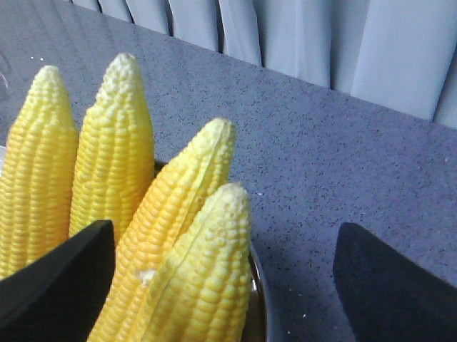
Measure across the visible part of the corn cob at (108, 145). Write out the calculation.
Real span ~ 3.9 cm
Opposite edges: (80, 142), (153, 152)
Apparent span = sqrt((153 - 80)**2 + (152 - 142)**2) = 74 px
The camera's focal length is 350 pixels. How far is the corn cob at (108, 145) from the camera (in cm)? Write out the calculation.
Distance = focal length * real span / apparent span = 350 * 3.9 / 74 = 18.4 cm
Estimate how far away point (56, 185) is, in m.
0.208
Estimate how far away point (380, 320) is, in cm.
9.1
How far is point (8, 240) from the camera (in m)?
0.206
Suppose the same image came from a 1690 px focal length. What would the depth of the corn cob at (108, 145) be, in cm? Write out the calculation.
Distance = focal length * real span / apparent span = 1690 * 3.9 / 74 = 89.1 cm
